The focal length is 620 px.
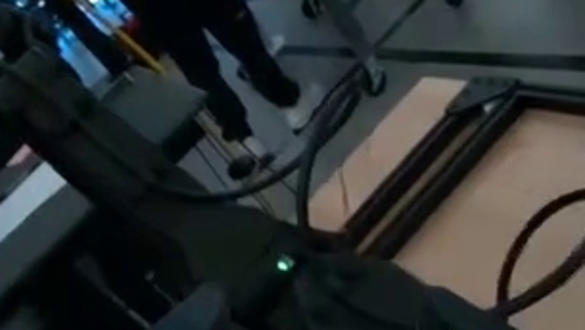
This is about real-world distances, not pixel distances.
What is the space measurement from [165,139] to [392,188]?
1.143ft

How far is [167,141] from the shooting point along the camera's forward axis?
0.87 meters

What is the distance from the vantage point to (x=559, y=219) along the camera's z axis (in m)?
0.56

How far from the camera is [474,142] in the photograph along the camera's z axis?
26.40 inches

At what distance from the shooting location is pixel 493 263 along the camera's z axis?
56.2 centimetres

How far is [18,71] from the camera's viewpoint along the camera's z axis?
0.40 m

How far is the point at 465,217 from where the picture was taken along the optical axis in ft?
2.06

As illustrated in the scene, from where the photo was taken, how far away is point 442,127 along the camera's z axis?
70.8 centimetres

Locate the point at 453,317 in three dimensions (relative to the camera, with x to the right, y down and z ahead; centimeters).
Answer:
(2.3, 2.2, 8.8)

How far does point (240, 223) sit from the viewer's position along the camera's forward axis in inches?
15.87

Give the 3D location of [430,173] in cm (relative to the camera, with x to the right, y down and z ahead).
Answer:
(15.0, 1.0, 68.8)

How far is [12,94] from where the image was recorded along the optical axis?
0.40m

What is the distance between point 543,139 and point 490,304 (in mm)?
207

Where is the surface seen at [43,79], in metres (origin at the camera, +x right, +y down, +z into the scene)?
(-0.167, -0.057, 0.412)
